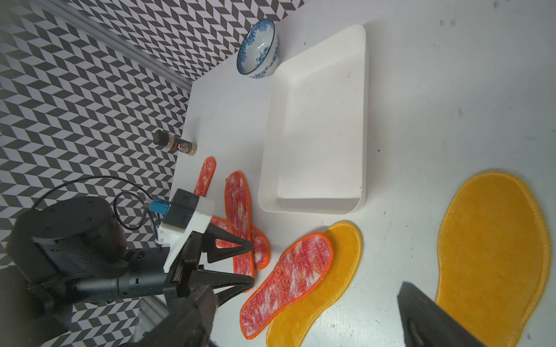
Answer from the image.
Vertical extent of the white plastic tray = 1.1 inches
